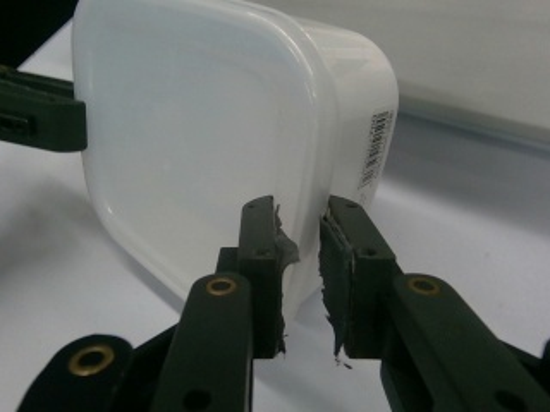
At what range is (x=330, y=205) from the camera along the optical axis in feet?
0.32

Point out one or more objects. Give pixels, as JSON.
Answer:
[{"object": "barcode", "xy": [375, 146]}]

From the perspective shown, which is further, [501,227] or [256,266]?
[501,227]

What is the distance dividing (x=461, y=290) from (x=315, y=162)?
0.345 feet

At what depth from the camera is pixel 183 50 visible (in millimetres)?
116

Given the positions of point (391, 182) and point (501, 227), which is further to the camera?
point (391, 182)

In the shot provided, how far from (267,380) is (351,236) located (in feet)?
0.36

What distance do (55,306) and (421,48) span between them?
26.3cm

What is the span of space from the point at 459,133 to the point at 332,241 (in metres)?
0.14

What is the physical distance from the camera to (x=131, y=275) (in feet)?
0.71

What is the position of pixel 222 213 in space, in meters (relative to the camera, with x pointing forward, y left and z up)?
(0.130, 0.018, -0.003)

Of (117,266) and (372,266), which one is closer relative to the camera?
(372,266)

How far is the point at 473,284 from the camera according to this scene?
0.16m

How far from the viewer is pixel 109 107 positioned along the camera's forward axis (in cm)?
16.0

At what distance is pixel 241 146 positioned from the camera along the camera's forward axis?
11.2 centimetres

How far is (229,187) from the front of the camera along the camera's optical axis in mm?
123

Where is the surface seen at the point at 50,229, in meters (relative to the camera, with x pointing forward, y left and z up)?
(0.256, 0.157, -0.016)

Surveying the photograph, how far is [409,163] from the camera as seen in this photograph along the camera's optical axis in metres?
0.20
